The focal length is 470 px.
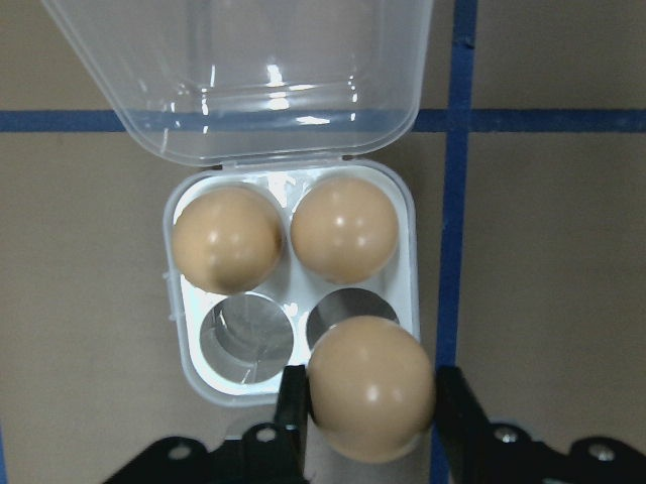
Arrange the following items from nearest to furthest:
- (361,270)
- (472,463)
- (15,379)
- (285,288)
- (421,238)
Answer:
(472,463), (361,270), (285,288), (421,238), (15,379)

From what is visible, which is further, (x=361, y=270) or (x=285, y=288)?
(x=285, y=288)

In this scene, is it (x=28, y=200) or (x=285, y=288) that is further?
(x=28, y=200)

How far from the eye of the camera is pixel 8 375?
24.2 cm

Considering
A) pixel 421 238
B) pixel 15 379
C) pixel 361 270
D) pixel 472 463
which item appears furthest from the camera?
pixel 15 379

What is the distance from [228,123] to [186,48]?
0.037 meters

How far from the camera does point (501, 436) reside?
0.107m

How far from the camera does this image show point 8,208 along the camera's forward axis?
22.6cm

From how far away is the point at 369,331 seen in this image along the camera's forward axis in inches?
5.91

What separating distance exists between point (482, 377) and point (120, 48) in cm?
23.1

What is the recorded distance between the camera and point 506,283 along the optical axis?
0.224m

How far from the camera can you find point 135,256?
22.8cm

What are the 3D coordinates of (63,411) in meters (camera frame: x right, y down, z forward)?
(-0.139, 0.089, 0.245)

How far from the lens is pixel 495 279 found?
0.224m

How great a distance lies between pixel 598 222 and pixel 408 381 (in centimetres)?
13.7

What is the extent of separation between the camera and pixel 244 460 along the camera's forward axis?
0.331ft

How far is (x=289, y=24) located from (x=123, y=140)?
9.3cm

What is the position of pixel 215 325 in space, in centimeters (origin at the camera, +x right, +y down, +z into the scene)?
(-5.1, 3.8, 21.3)

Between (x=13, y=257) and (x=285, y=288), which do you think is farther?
(x=13, y=257)

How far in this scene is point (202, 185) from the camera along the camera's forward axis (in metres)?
0.189

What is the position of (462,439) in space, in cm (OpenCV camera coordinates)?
(3.3, 4.8, 11.5)

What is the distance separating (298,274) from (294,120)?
7.1 centimetres

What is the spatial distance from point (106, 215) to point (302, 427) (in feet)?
0.509
